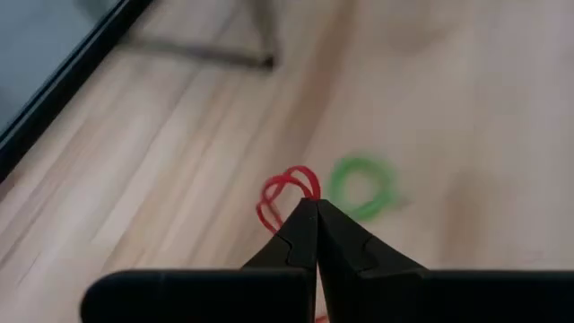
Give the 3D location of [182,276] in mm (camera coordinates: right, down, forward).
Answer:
(-13, 14, 35)

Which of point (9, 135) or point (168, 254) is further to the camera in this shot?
point (9, 135)

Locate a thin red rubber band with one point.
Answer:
(289, 190)

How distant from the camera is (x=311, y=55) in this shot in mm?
285

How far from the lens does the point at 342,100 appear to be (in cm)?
25.5

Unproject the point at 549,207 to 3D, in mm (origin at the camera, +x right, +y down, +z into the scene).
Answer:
(171, 29, 189)

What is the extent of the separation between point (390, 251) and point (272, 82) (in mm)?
237

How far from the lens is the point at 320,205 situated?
9.8 centimetres

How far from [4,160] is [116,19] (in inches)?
7.50

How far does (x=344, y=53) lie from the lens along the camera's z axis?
0.915ft

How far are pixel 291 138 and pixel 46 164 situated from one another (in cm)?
24.2

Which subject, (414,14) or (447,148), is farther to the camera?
(414,14)

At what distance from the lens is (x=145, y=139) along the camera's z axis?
10.73 inches

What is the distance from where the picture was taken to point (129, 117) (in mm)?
289

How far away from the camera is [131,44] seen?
34.2cm

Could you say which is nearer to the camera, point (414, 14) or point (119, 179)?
point (119, 179)

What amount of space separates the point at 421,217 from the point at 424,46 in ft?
0.537

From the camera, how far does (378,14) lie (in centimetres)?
29.5
